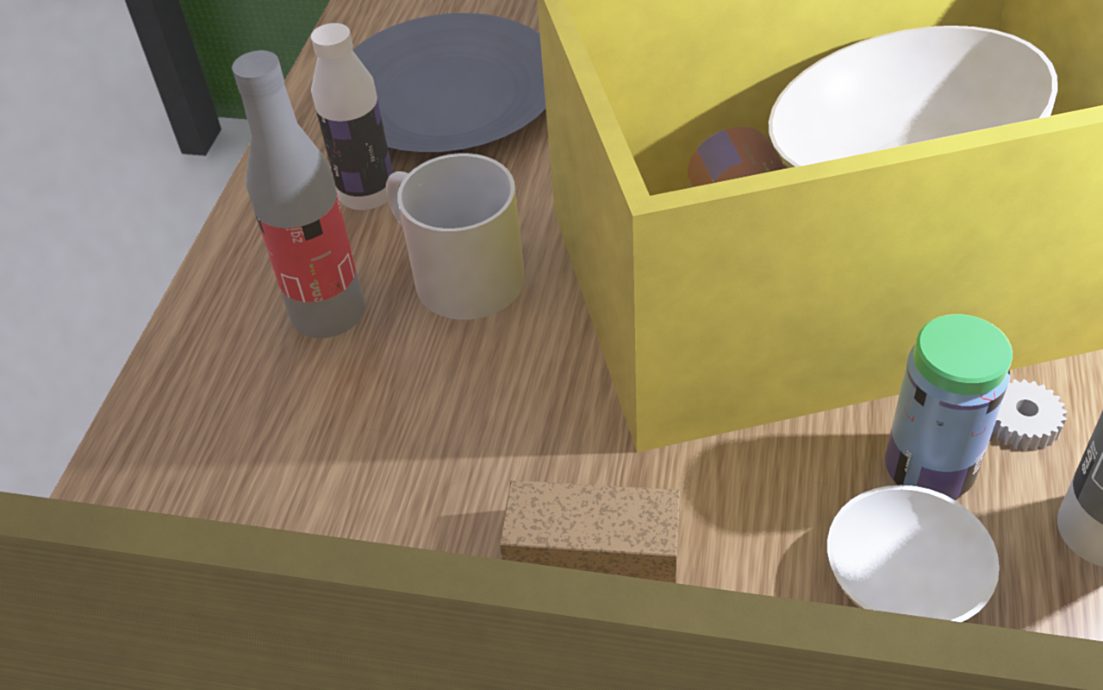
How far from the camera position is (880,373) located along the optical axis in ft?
2.73

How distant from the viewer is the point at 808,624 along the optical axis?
439mm

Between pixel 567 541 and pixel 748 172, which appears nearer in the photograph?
pixel 567 541

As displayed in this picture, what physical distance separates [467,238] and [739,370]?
22.1cm

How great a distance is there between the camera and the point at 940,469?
0.76 meters

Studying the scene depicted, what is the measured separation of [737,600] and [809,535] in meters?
0.35

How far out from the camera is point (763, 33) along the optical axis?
0.91m

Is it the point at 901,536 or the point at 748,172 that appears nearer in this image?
the point at 901,536

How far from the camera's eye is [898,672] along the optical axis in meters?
0.43

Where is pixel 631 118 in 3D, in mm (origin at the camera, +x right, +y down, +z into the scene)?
(62, -177, 938)

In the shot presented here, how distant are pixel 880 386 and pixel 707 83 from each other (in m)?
0.27

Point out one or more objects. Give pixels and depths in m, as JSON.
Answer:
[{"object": "bottle", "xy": [350, 120], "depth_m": 0.958}]

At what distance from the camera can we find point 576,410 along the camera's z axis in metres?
0.87

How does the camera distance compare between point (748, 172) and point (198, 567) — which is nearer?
point (198, 567)

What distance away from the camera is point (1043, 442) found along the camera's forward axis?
2.666 feet

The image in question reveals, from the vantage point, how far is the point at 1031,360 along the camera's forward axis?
862 mm

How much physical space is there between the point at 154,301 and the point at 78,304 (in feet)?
0.46

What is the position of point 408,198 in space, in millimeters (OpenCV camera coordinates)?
(-109, -111, 915)
